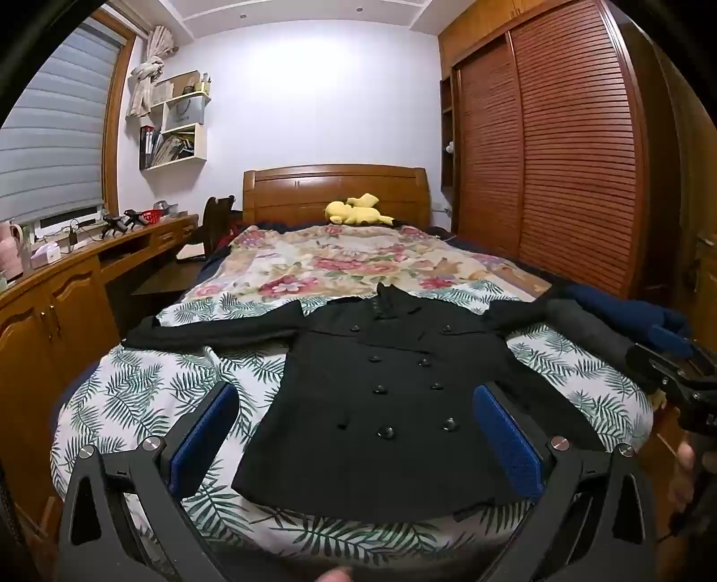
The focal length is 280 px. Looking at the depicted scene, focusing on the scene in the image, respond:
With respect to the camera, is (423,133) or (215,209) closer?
(215,209)

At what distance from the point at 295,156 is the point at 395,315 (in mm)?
1832

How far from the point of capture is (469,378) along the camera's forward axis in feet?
1.044

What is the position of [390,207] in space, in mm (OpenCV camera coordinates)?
(262, -693, 1986)

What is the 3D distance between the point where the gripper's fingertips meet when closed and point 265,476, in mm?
144

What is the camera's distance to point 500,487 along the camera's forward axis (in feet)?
0.526

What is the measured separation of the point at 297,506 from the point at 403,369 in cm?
21.6

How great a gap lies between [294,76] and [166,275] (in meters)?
1.750

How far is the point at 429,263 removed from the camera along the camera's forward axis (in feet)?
2.920

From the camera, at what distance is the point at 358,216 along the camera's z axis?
5.727 ft

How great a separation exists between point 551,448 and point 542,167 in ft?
3.912

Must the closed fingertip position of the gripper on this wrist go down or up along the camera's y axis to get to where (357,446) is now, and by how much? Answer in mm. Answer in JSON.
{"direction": "down", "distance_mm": 91}

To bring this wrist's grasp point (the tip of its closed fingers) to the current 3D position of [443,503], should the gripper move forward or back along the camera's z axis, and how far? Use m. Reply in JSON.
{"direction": "forward", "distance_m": 0.031}

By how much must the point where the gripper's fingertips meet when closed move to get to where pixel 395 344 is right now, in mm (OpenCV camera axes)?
(60, 31, 282)

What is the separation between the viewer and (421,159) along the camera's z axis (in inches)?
74.60

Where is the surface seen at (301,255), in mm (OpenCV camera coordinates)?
(-210, -177, 1076)

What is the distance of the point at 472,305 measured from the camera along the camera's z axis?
1.901ft

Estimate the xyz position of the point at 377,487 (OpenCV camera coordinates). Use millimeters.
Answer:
(17, 144, 181)

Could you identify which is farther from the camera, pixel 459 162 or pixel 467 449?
pixel 459 162

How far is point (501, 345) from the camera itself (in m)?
0.406

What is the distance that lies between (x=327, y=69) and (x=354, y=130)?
0.611 meters

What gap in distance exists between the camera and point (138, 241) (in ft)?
3.707

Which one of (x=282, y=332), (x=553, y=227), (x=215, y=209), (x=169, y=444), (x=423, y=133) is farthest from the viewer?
(x=423, y=133)

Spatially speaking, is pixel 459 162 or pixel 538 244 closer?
pixel 538 244

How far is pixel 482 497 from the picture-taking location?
15.8 cm

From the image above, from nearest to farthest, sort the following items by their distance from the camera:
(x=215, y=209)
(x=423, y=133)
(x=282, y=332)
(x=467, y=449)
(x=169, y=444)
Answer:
(x=169, y=444) < (x=467, y=449) < (x=282, y=332) < (x=215, y=209) < (x=423, y=133)

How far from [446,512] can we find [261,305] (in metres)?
0.550
